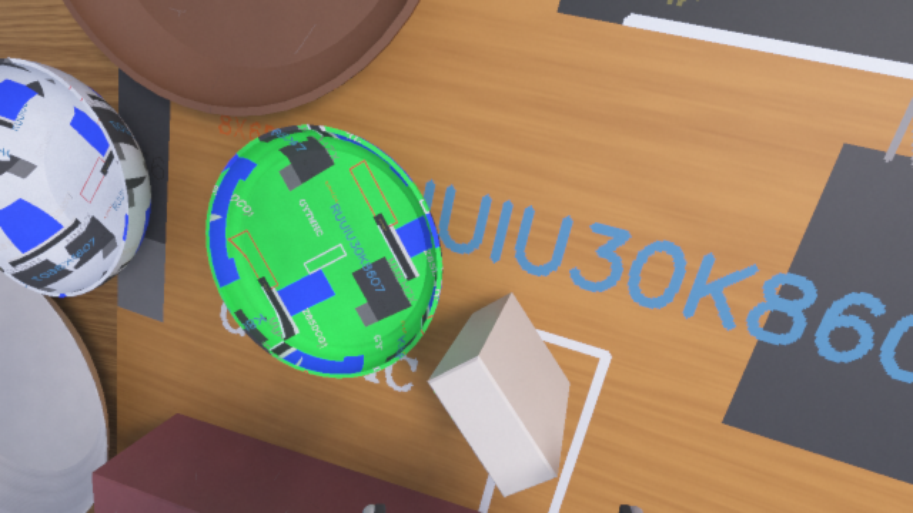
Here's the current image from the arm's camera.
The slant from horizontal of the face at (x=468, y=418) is 0 deg.
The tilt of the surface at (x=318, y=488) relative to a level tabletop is 90 deg.
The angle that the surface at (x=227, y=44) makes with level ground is 0 deg.
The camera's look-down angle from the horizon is 69 deg.
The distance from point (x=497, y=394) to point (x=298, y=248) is 11.5 cm.
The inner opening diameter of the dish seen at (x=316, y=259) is 10.1 cm.
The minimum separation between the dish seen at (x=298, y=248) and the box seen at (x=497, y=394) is 1.3 cm.
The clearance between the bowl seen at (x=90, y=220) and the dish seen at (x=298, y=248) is 2.4 cm.
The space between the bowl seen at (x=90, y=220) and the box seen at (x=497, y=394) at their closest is 13.8 cm.
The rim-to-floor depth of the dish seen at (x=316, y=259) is 1.2 cm.
